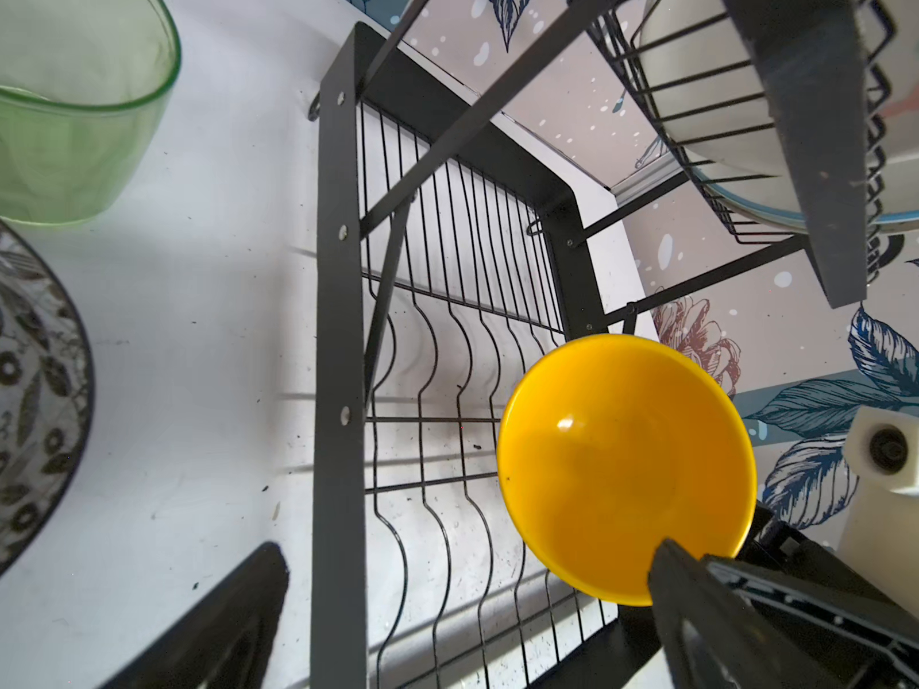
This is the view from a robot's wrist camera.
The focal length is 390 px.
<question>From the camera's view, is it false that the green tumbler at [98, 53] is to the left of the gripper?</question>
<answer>no</answer>
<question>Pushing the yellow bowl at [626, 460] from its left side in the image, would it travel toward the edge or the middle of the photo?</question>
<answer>the edge</answer>
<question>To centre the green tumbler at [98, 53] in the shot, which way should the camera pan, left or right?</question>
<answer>left</answer>
